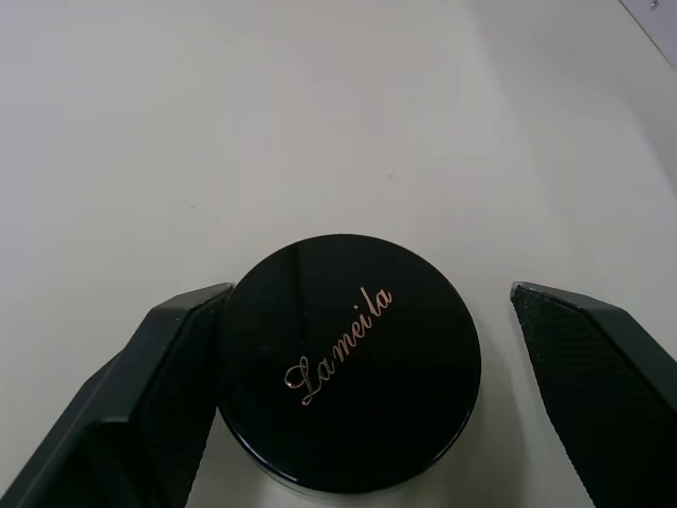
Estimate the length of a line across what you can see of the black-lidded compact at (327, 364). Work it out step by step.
Actual size ≈ 4.8 cm
Endpoints: (218, 364), (480, 364)
Size in pixels = 480 − 218 = 262 px
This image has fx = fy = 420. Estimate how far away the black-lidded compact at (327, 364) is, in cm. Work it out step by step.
Distance = focal length × actual size / size in pixels = 420 × 4.8 / 262 = 7.7 cm
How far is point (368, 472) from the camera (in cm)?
6.5
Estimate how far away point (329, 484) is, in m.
0.065
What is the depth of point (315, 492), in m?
0.067
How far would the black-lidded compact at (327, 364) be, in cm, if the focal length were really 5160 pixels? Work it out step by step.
Distance = focal length × actual size / size in pixels = 5160 × 4.8 / 262 = 94.5 cm
